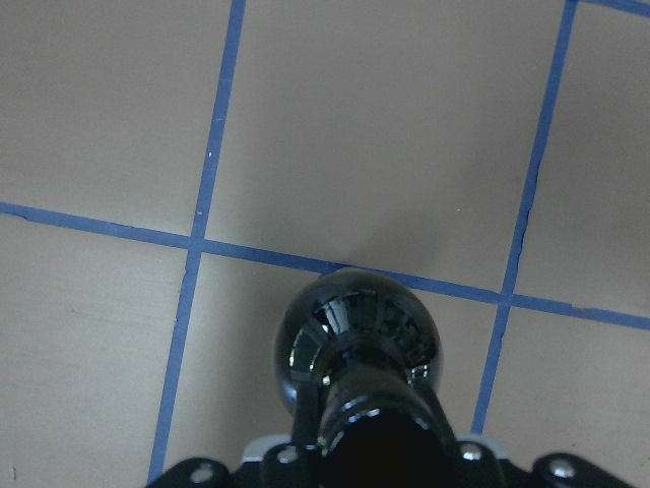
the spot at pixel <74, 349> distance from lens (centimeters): 34.8
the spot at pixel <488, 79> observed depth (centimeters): 35.4
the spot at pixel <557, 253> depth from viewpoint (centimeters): 36.8
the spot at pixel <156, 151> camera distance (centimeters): 34.2
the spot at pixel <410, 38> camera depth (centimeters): 34.8
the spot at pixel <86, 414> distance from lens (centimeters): 35.3
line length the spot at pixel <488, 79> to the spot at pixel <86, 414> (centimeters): 39.3
